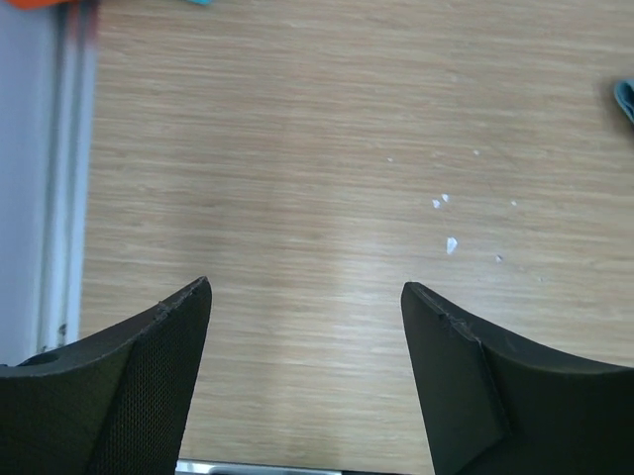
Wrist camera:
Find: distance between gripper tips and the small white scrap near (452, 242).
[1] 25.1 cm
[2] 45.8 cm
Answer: [1]
